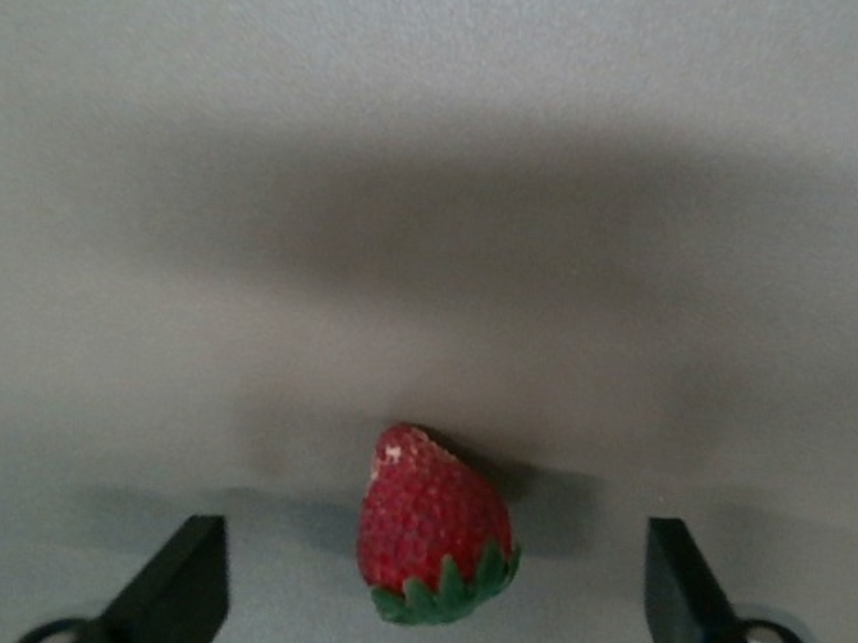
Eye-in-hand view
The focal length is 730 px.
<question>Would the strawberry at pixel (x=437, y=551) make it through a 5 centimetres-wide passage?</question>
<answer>Yep.</answer>
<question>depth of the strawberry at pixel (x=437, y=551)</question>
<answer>13 centimetres.</answer>
